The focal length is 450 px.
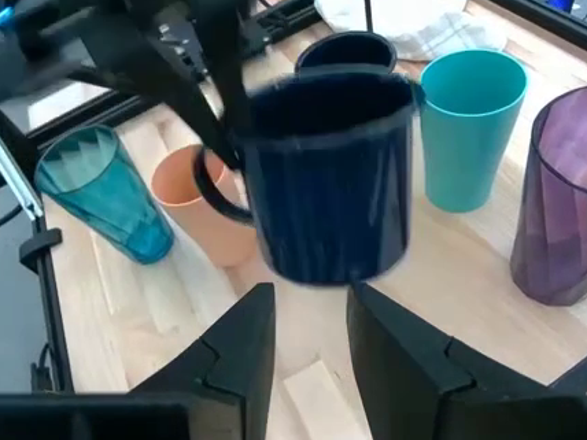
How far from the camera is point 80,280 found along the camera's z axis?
1.764ft

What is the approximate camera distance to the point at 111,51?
0.187m

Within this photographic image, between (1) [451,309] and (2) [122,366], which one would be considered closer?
(1) [451,309]

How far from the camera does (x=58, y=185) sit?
42.4 cm

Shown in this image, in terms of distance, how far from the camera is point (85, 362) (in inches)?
18.47

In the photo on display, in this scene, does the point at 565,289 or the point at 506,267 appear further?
the point at 506,267

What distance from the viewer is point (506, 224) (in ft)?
1.353

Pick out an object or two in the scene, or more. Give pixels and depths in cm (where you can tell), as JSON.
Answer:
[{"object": "handle", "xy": [213, 192]}, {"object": "dark navy mug", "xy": [336, 180], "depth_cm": 20.0}]

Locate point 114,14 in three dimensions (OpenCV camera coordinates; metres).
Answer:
(-0.076, -0.088, 0.186)

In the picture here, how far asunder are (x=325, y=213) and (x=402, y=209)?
0.136ft

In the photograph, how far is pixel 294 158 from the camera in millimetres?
196

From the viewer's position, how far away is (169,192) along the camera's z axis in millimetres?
438

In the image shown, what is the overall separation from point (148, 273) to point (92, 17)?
376 millimetres

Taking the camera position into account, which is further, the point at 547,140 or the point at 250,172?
the point at 547,140

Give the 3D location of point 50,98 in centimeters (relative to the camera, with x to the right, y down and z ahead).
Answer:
(-43.9, -22.0, 78.2)

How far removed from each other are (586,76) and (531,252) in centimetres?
34.8

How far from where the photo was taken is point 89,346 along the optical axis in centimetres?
47.9

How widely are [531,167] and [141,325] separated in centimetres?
40.0
